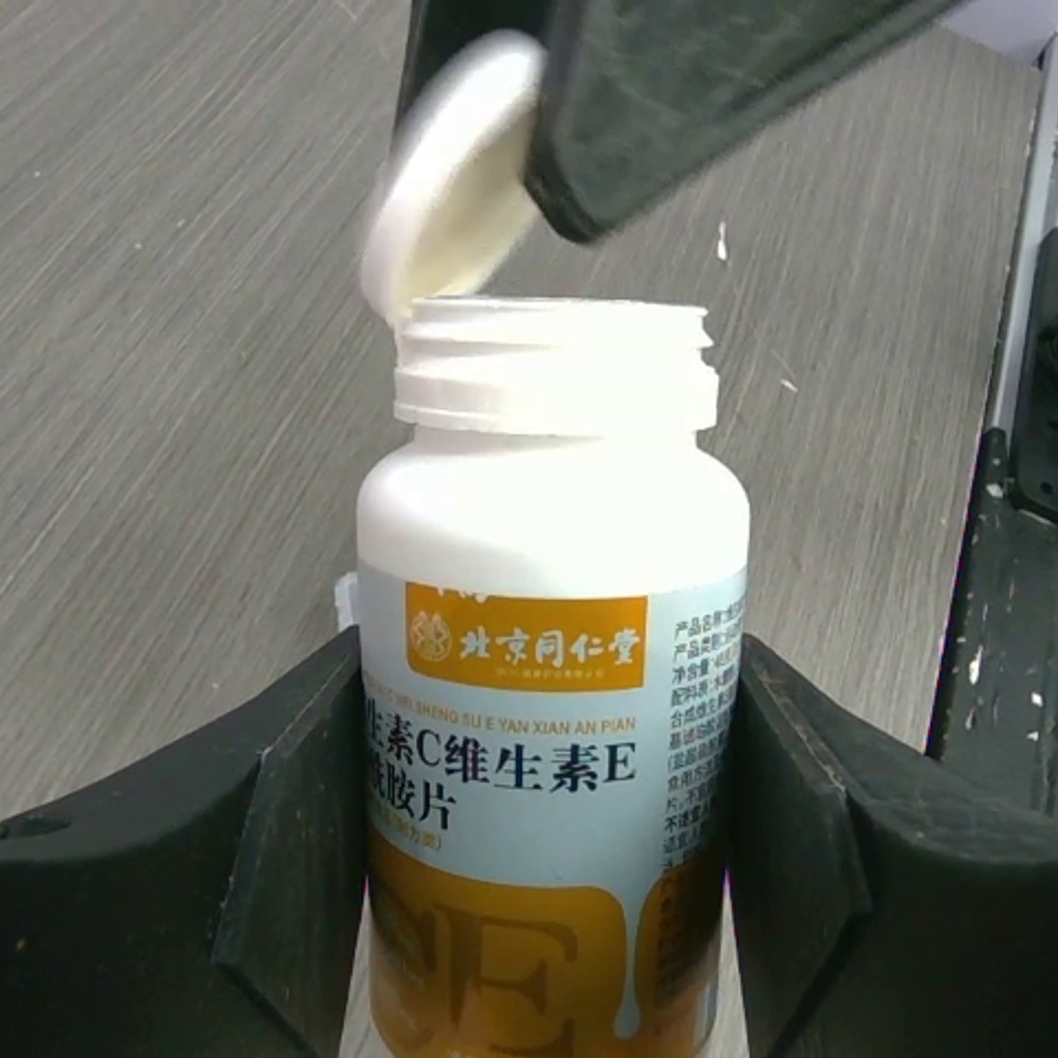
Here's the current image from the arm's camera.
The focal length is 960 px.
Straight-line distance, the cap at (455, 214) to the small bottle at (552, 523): 1.6 inches.
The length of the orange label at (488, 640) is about 1.0 inches.
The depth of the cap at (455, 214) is 4.4 inches.
